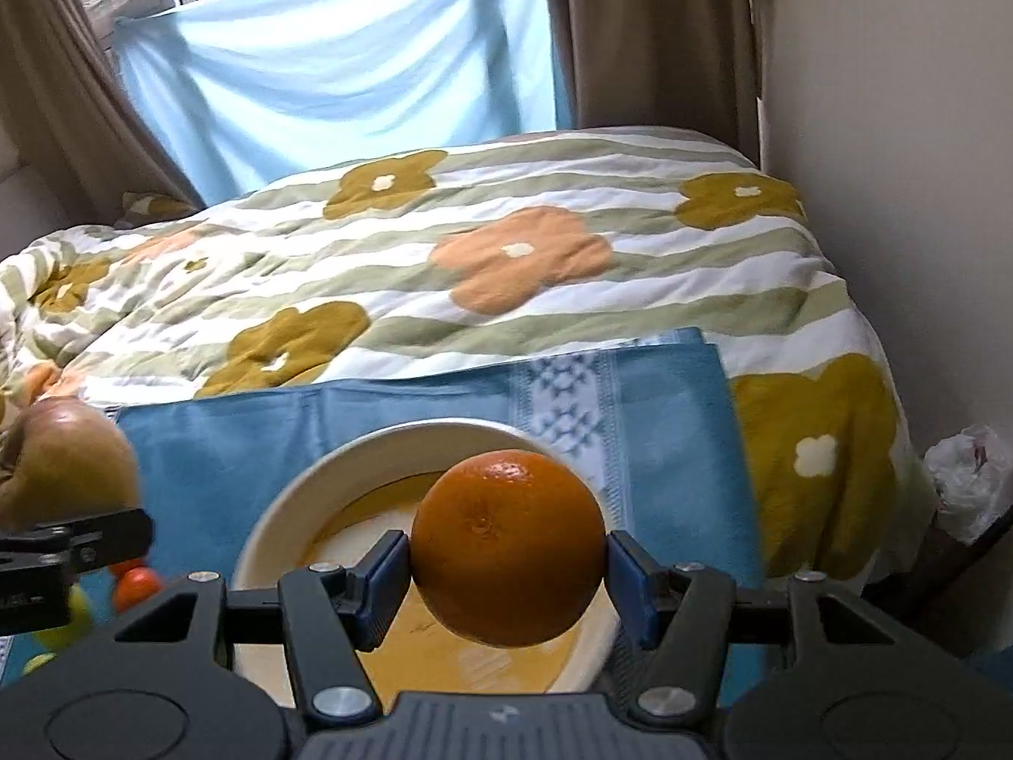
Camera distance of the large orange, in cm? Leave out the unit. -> 12.4
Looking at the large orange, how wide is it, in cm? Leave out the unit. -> 4.7
